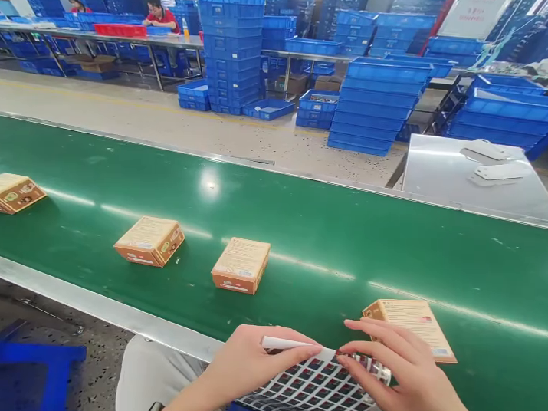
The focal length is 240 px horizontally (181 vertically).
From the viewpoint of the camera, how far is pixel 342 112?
227.5cm

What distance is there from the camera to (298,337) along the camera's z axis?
0.237m

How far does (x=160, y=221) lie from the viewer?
466 mm

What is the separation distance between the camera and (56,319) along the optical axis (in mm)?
986

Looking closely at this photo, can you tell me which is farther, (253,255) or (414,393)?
(253,255)

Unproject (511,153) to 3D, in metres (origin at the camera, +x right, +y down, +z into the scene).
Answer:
(0.882, -0.243, 1.016)

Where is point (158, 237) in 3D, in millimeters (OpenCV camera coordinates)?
(-210, 76, 426)

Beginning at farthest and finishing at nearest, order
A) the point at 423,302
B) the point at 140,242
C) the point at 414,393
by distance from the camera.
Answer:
the point at 140,242 → the point at 423,302 → the point at 414,393

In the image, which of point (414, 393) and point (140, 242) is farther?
point (140, 242)

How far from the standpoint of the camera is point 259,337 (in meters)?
0.227

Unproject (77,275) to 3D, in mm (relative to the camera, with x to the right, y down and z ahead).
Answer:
(-375, 175, 423)

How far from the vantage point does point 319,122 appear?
10.024 ft

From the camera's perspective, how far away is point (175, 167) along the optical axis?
2.573 feet

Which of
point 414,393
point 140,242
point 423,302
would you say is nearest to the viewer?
point 414,393

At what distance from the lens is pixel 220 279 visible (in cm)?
38.3

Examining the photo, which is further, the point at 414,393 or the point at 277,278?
the point at 277,278

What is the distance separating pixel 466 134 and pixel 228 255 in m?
2.711

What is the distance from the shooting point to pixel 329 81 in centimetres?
337.1

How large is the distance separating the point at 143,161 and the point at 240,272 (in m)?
0.638

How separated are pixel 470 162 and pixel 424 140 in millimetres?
207

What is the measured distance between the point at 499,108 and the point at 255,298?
2.613 metres

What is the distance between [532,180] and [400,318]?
0.923m

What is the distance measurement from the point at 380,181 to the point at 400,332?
198.1 cm
